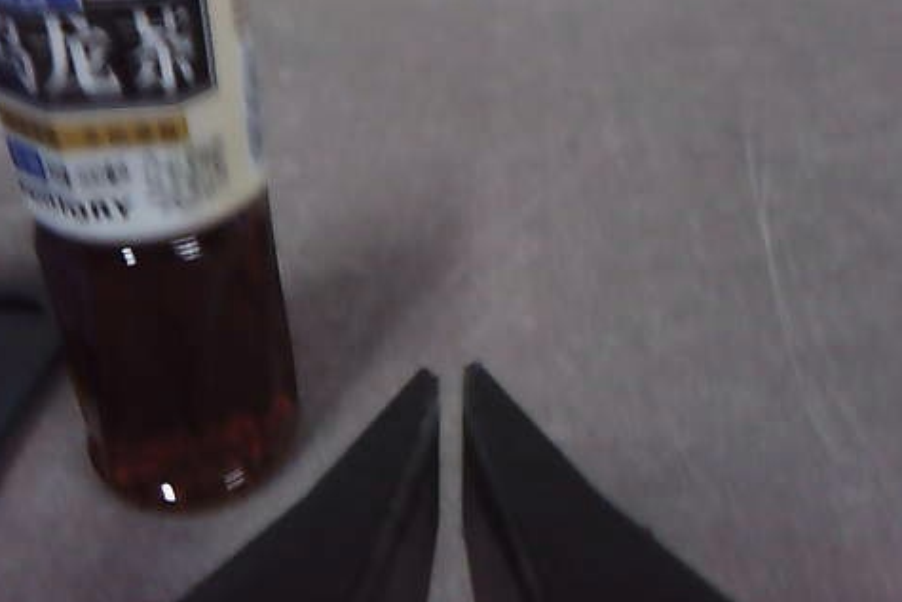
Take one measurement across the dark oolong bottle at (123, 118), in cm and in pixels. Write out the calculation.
True size: about 5.8 cm
Edge pixels: (4, 138), (253, 97)
Apparent size = sqrt((253 - 4)^2 + (138 - 97)^2) = 252 px
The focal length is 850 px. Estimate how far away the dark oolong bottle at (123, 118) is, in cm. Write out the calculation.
Depth = focal length * true size / apparent size = 850 * 5.8 / 252 = 19.6 cm
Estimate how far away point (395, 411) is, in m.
0.106
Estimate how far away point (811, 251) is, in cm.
37.4
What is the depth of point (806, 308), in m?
0.341
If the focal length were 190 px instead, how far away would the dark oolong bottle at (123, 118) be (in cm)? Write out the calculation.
Depth = focal length * true size / apparent size = 190 * 5.8 / 252 = 4.4 cm
